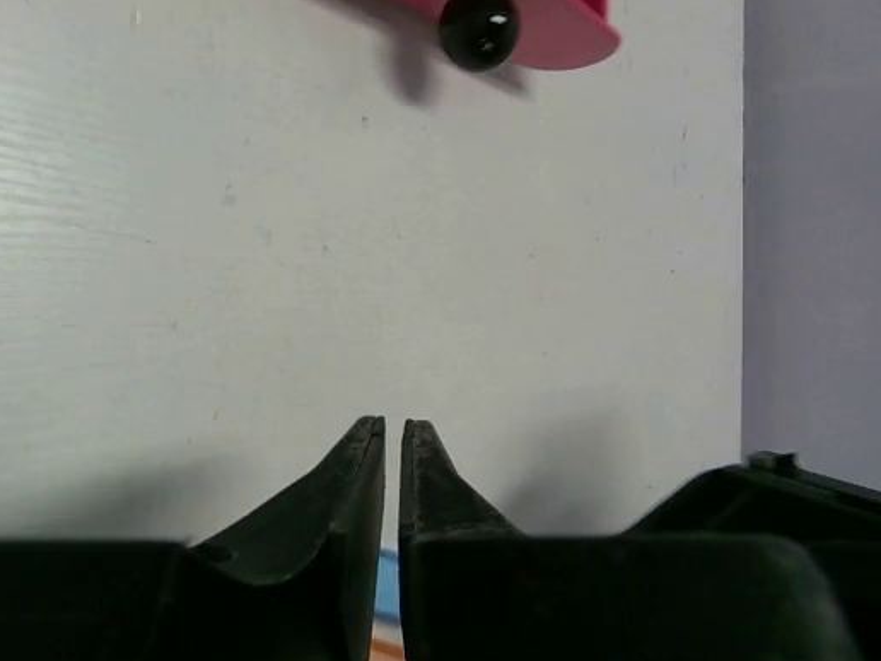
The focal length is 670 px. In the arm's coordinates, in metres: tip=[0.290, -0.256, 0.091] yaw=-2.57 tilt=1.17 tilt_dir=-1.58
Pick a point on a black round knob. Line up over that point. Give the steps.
Black round knob: pixel (477, 26)
Spot straight below the gripper: (185, 413)
Error right in the image ≈ 0.089 m
Error up in the image ≈ 0.137 m
Image right, in the arm's axes = (cos(yaw), sin(yaw)) = (cos(-2.57), sin(-2.57)) = (-0.841, -0.541)
Image up, in the arm's axes = (-sin(yaw), cos(yaw)) = (0.541, -0.841)
Move = error right × image right + error up × image up = 0.089 × (-0.841, -0.541) + 0.137 × (0.541, -0.841) = (-0.001, -0.163) m
Goal = tip + move = (0.290, -0.256) + (-0.001, -0.163) = (0.289, -0.419) m
Distance to move = √((-0.001)² + (-0.163)²) = 0.163 m
Lined up to begin with (within 0.02 m)? 0.163 ≥ 0.02, so no
